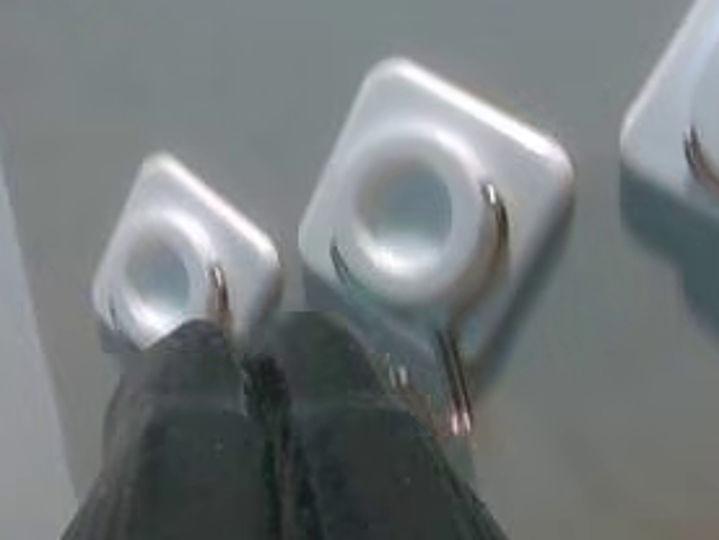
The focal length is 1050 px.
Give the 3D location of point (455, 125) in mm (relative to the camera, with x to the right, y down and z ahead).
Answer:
(14, -22, 165)

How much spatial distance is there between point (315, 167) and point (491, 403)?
5.0cm

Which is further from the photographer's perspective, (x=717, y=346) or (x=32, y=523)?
(x=32, y=523)

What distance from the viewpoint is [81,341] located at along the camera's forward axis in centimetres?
22.3

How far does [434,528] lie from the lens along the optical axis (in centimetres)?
6.7

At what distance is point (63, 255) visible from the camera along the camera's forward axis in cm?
22.5

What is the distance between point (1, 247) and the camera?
0.239 meters

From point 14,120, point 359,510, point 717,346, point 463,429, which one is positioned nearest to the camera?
point 359,510

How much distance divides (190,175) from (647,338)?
0.090 metres

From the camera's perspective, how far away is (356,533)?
6.6cm

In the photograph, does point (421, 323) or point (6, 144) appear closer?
point (421, 323)

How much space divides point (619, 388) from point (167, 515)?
0.338 feet

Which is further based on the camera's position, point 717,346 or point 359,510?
point 717,346

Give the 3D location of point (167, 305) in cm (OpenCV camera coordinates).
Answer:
(-3.8, 0.7, 20.5)

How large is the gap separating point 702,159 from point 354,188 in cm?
5.3

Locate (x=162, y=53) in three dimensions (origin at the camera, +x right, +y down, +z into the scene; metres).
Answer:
(-0.038, -0.042, 0.201)

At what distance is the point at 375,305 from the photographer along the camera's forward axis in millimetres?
177

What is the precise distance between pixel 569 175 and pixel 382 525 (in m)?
0.099

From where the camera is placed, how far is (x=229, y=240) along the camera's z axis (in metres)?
0.193

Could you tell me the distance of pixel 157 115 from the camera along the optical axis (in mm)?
203

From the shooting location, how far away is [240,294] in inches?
7.60

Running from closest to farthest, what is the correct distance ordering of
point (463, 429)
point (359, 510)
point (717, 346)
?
point (359, 510) < point (717, 346) < point (463, 429)

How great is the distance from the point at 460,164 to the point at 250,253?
0.149 ft
